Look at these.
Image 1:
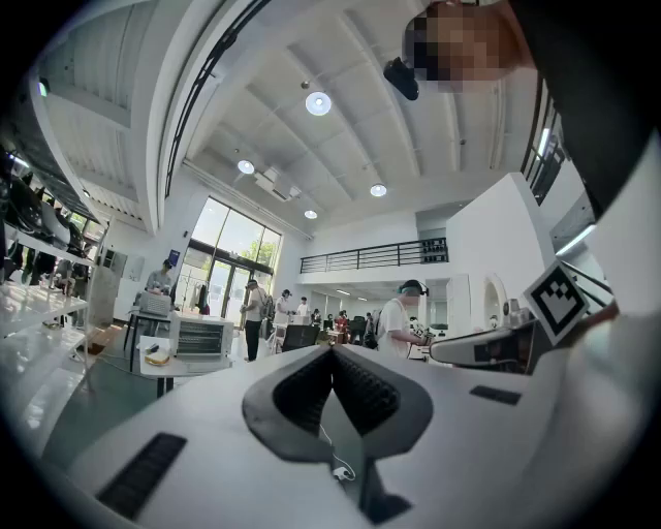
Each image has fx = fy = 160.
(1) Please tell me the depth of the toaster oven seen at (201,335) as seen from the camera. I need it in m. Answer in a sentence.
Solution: The range from the camera to the toaster oven seen at (201,335) is 0.85 m.
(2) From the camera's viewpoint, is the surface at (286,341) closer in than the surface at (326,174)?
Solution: Yep
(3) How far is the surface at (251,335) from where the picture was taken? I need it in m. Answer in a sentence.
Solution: The surface at (251,335) is at a depth of 2.62 m.
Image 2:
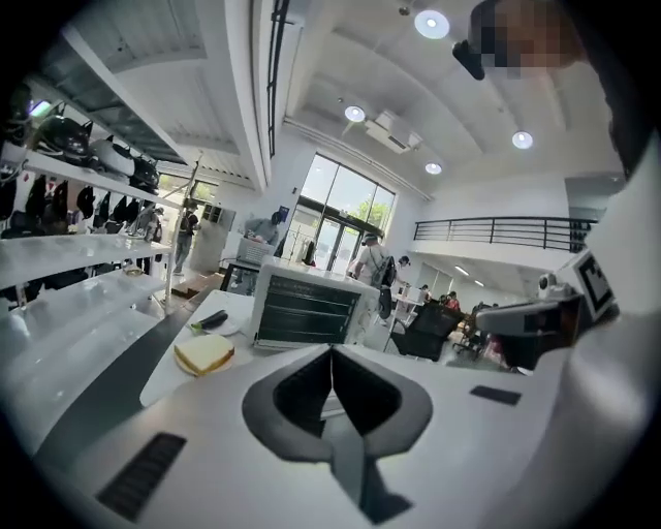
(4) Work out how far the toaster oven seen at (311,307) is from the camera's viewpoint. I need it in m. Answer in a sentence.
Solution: The toaster oven seen at (311,307) has a depth from the camera of 0.49 m.
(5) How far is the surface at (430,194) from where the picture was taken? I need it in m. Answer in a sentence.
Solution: The surface at (430,194) is at a depth of 5.54 m.
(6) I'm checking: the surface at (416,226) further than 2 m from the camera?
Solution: Yep
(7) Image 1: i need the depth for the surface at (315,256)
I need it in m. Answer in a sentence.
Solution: Along the camera's viewing axis, the surface at (315,256) is 7.04 m out.
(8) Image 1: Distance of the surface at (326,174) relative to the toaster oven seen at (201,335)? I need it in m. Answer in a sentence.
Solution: The direct distance between the toaster oven seen at (201,335) and the surface at (326,174) works out to 5.94 m.
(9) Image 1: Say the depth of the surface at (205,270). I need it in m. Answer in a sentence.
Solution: The scene depth at the surface at (205,270) is 4.39 m.
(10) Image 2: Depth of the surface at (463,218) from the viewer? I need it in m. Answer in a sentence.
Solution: The estimated depth of the surface at (463,218) from the camera is 4.00 m.
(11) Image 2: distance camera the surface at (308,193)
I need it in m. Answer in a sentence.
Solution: In camera coordinates, the surface at (308,193) has a depth of 4.90 m.
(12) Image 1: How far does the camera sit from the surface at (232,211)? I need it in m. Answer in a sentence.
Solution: Looking through the camera, the surface at (232,211) is about 5.37 m away.
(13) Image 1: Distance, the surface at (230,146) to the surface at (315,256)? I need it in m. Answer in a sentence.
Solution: In the real scene, the surface at (230,146) and the surface at (315,256) are separated by 5.50 m, point to point.
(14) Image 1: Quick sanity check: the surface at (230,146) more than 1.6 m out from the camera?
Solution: Yep
